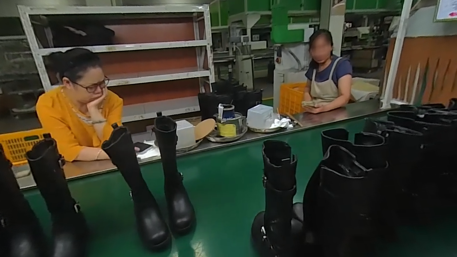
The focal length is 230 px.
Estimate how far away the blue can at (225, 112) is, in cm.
126.0
